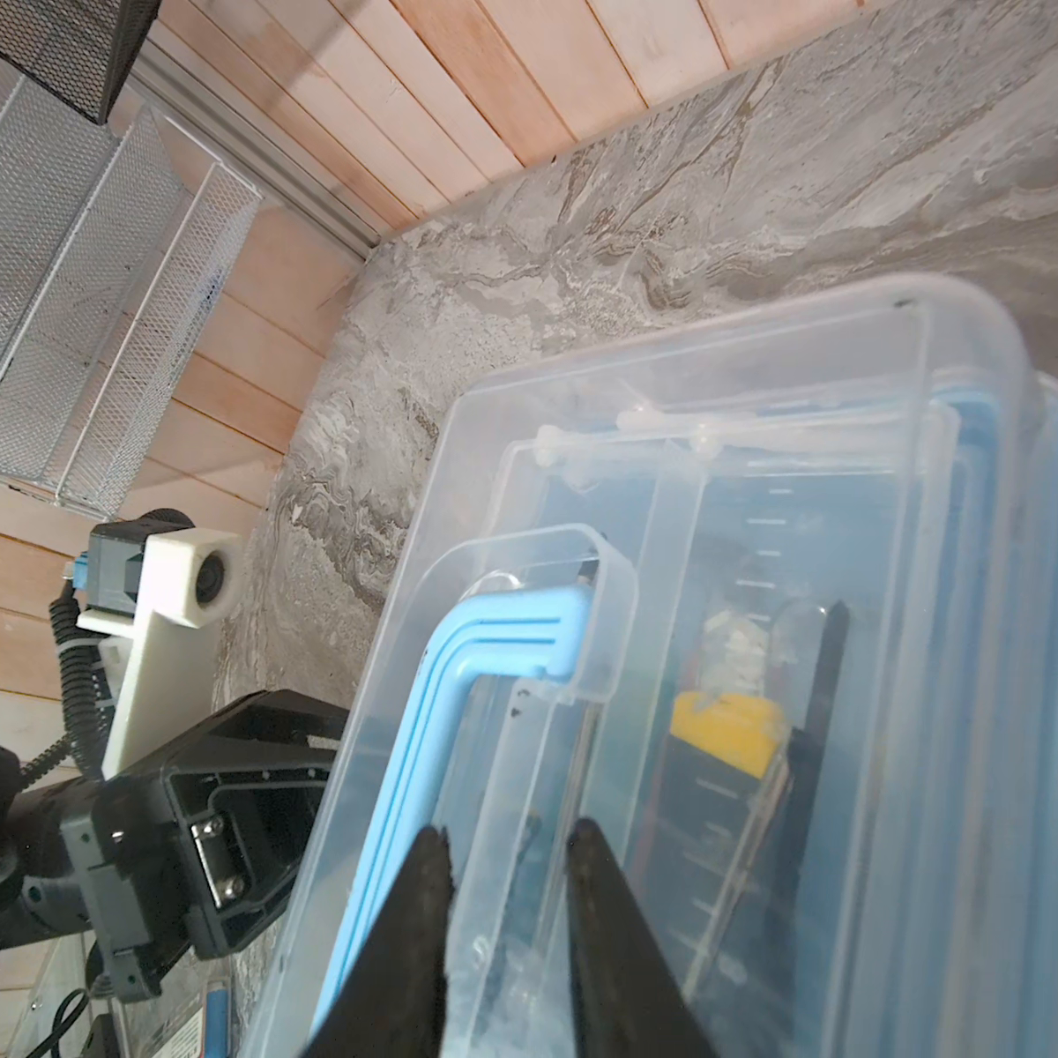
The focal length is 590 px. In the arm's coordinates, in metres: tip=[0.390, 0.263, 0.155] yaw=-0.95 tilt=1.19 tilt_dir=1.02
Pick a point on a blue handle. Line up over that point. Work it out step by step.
Blue handle: at (502, 631)
Going straight down, the gripper lands at: (819, 880)
Gap right in the image ≈ -0.013 m
Gap up in the image ≈ 0.044 m
Image right, in the arm's axes = (cos(yaw), sin(yaw)) = (cos(-0.95), sin(-0.95)) = (0.582, -0.813)
Image up, in the arm's axes = (-sin(yaw), cos(yaw)) = (0.813, 0.582)
Move = gap right × image right + gap up × image up = -0.013 × (0.582, -0.813) + 0.044 × (0.813, 0.582) = (0.028, 0.036) m
New position = tip + move = (0.390, 0.263) + (0.028, 0.036) = (0.418, 0.299) m
Length of the move = √(0.028² + 0.036²) = 0.046 m
Already lined up (within 0.02 m)? 0.046 ≥ 0.02, so no
